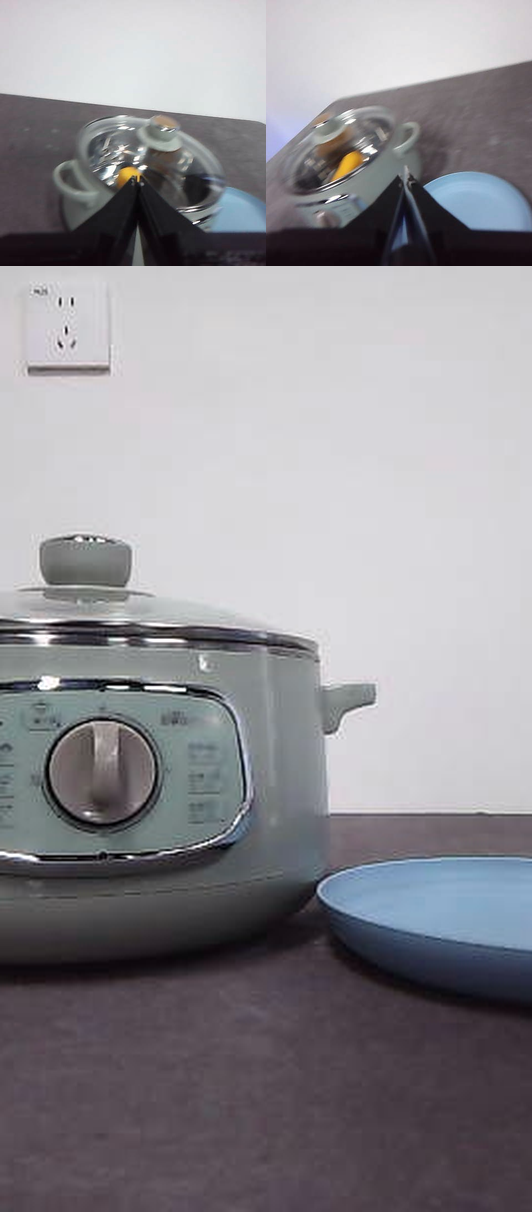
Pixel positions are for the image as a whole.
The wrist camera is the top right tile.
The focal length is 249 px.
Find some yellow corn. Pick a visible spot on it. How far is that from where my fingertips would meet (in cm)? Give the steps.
Where the fingertips would meet: at (404, 180), depth ≈ 13.4 cm
Yellow corn: at (348, 163), depth ≈ 49.6 cm
Forward = object depth − fingertip depth = 49.6 − 13.4 = 36.2 cm
Right of the fingertips ≈ -11.3 cm
Down from the fingertips ≈ 3.7 cm
Straight-line distance = √(forward² + right² + down²) = √(36.2² + (-11.3)² + 3.7²) = 38.1 cm
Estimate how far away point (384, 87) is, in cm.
98.4
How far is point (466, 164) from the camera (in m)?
0.483
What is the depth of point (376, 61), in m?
0.913
